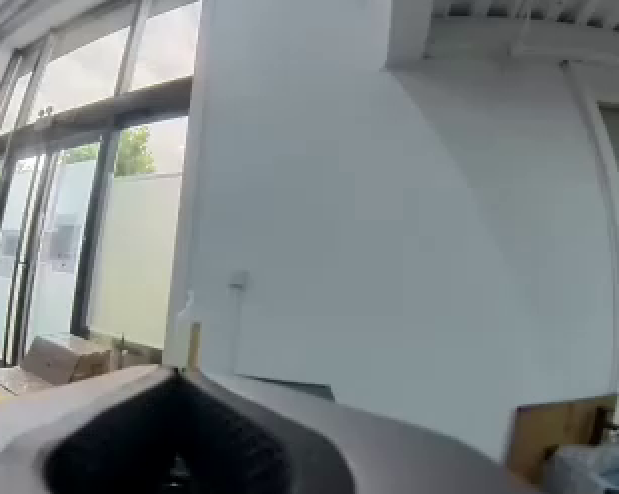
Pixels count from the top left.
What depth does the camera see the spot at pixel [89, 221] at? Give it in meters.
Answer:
1.88
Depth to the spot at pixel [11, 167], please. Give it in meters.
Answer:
2.12
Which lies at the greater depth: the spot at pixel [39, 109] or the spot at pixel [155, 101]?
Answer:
spot at pixel [39, 109]
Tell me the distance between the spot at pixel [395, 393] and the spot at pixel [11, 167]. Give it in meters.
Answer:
3.93
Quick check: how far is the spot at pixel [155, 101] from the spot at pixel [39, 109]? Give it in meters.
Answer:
1.98
